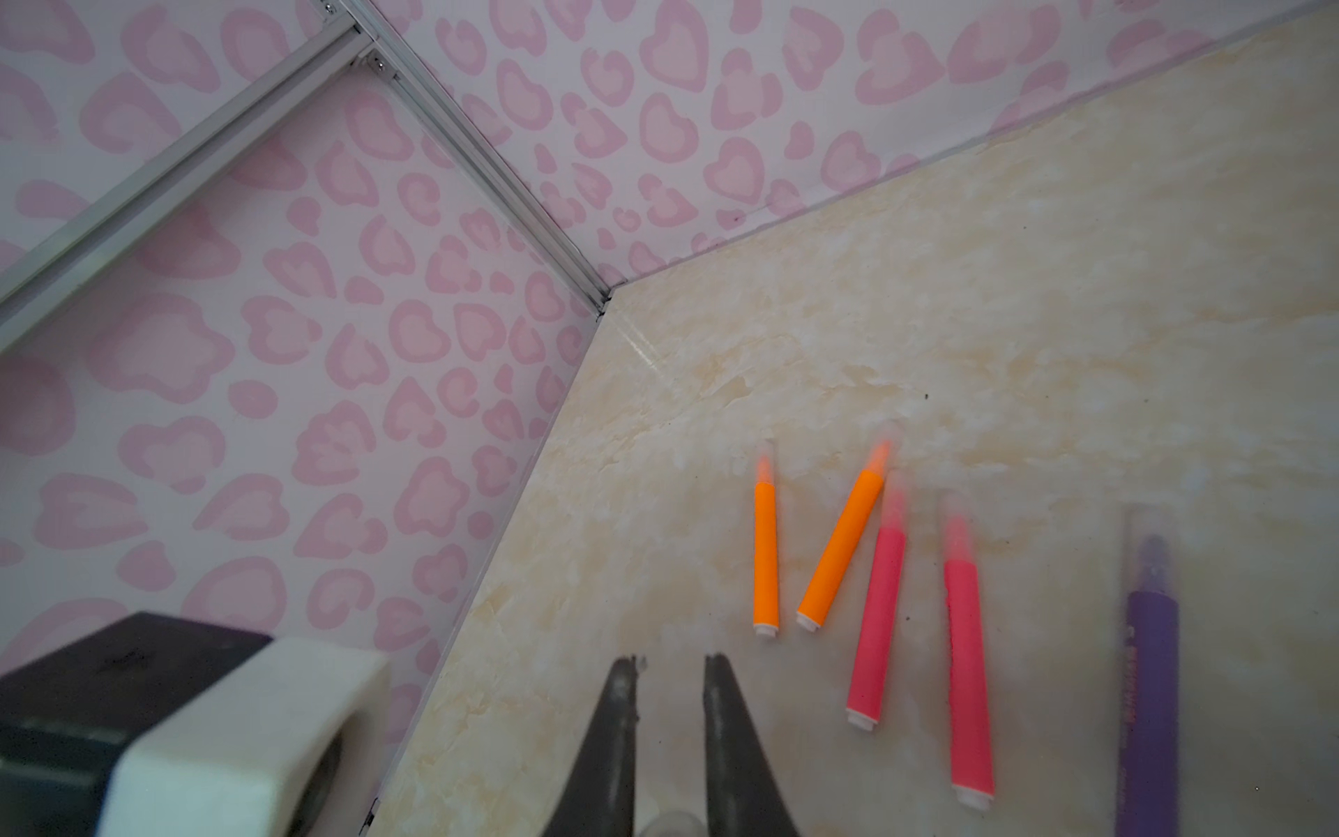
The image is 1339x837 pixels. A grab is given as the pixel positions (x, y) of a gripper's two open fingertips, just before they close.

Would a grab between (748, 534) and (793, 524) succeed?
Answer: Yes

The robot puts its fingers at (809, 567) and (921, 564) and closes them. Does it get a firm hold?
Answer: Yes

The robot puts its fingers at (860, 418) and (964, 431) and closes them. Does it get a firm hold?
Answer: No

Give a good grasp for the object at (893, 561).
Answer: [[812, 553], [925, 573]]

